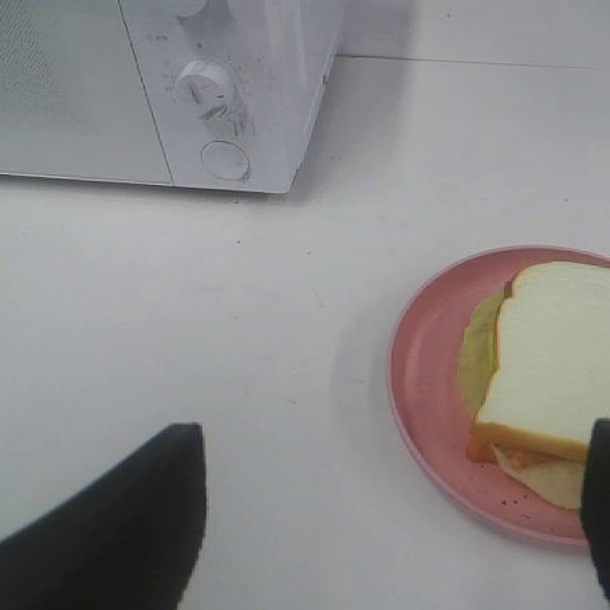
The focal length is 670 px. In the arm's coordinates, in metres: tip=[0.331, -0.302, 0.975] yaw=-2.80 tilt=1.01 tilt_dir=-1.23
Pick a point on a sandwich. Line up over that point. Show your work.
Sandwich: at (581, 359)
Going straight down, the gripper lands: below the picture
Error right in the picture: about 0.112 m
Error up in the picture: about 0.151 m
Picture right, in the arm's axes = (cos(yaw), sin(yaw)) = (cos(-2.80), sin(-2.80)) = (-0.942, -0.335)
Picture up, in the arm's axes = (-sin(yaw), cos(yaw)) = (0.335, -0.942)
Move = error right * picture right + error up * picture up = 0.112 * (-0.942, -0.335) + 0.151 * (0.335, -0.942) = (-0.055, -0.180) m
New position = tip + move = (0.331, -0.302) + (-0.055, -0.180) = (0.276, -0.482) m
Length of the move = sqrt((-0.055)^2 + (-0.180)^2) = 0.188 m
Lined up before the move (within 0.02 m)? 0.188 >= 0.02, so no
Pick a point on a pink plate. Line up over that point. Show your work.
Pink plate: at (422, 376)
Going straight down, the gripper lands: below the picture
Error right in the picture: about 0.026 m
Error up in the picture: about 0.169 m
Picture right, in the arm's axes = (cos(yaw), sin(yaw)) = (cos(-2.80), sin(-2.80)) = (-0.942, -0.335)
Picture up, in the arm's axes = (-sin(yaw), cos(yaw)) = (0.335, -0.942)
Move = error right * picture right + error up * picture up = 0.026 * (-0.942, -0.335) + 0.169 * (0.335, -0.942) = (0.032, -0.168) m
New position = tip + move = (0.331, -0.302) + (0.032, -0.168) = (0.363, -0.470) m
Length of the move = sqrt(0.032^2 + (-0.168)^2) = 0.171 m
Lined up before the move (within 0.02 m)? 0.171 >= 0.02, so no
